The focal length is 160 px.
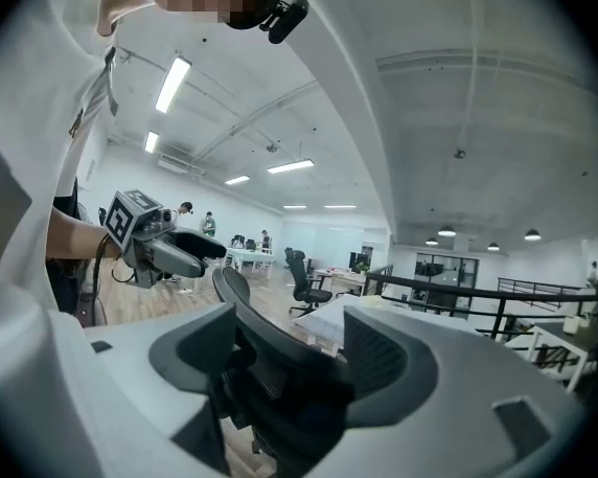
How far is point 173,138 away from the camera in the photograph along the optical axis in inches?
123.85

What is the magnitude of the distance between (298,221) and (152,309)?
223.21 inches

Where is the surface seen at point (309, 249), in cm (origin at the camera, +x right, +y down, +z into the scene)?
(44.0, 41.9, 631.5)

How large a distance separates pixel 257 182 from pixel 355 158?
4.279m

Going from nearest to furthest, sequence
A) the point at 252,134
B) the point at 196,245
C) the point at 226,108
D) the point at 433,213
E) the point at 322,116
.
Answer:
the point at 196,245
the point at 226,108
the point at 322,116
the point at 252,134
the point at 433,213

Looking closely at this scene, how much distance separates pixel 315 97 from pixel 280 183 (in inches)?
167.32

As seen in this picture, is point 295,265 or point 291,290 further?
point 291,290

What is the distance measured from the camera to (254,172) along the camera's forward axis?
17.611 feet

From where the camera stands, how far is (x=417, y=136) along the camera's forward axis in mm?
2192

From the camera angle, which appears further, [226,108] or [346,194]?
[346,194]

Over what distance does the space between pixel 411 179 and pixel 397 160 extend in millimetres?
957

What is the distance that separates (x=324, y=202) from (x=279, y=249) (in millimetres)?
2721

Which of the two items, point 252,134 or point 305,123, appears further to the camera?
point 252,134

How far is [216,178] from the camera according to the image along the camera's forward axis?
5.222m

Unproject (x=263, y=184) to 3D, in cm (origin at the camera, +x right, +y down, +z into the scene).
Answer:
(-151.3, -236.1, 653.2)

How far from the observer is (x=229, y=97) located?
1971 millimetres

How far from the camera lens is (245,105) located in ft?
6.995

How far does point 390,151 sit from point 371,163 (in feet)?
6.714

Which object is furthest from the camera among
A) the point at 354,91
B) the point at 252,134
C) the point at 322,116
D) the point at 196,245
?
the point at 252,134

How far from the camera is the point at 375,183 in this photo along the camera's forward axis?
1.893 meters

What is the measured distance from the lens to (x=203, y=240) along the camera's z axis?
289 millimetres

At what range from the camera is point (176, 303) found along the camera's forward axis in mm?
1872

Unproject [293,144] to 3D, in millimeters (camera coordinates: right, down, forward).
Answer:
(-124, -2303, 3509)
